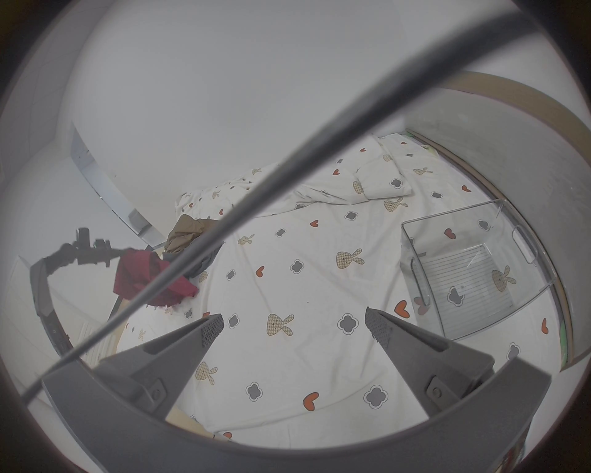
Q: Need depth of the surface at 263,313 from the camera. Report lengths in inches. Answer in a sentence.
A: Along the camera's viewing axis, the surface at 263,313 is 17.0in out.
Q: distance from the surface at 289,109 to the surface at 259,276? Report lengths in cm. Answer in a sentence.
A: The surface at 289,109 and the surface at 259,276 sit about 99.9cm from each other.
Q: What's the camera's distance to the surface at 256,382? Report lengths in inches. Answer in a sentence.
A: The camera is separated from the surface at 256,382 by 11.9in.
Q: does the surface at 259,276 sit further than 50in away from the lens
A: no
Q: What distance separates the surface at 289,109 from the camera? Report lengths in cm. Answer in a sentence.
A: In this image, the depth of the surface at 289,109 is roughly 84.8cm.
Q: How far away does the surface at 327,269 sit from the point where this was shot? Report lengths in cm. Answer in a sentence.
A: The surface at 327,269 lies at roughly 45.3cm from the camera.
